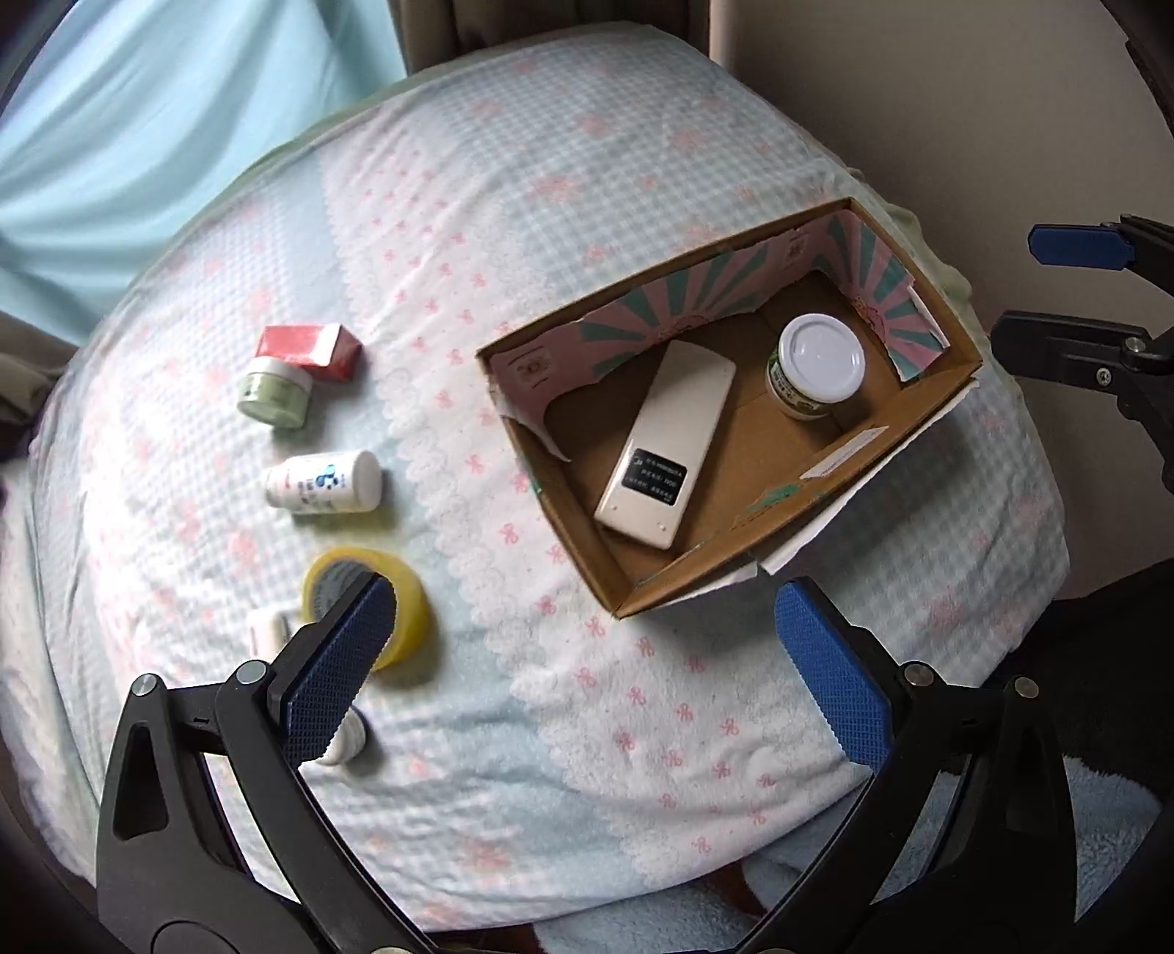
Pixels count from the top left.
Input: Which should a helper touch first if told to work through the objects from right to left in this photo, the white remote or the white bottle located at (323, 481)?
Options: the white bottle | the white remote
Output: the white remote
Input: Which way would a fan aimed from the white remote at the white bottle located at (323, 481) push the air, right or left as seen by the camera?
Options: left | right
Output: left
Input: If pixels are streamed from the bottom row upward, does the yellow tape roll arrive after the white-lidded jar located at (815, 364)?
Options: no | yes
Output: no
